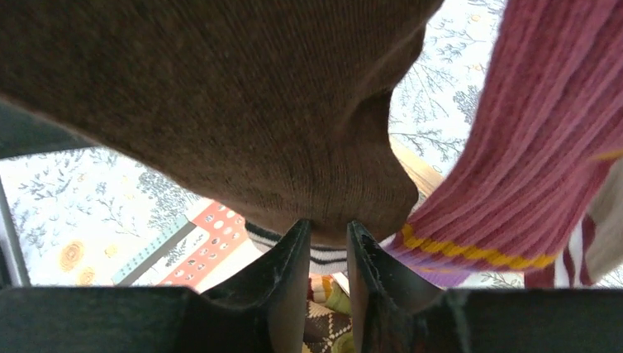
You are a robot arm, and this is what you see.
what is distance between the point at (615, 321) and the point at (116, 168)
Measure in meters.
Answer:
Around 0.524 m.
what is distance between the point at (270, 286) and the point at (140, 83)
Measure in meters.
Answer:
Around 0.053 m.
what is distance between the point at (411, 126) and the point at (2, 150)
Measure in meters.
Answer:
Around 0.336 m.
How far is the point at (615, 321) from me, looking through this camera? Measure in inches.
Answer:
Around 1.2 in.
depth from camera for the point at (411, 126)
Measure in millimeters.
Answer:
Around 384 mm.
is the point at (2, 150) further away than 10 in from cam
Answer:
No.
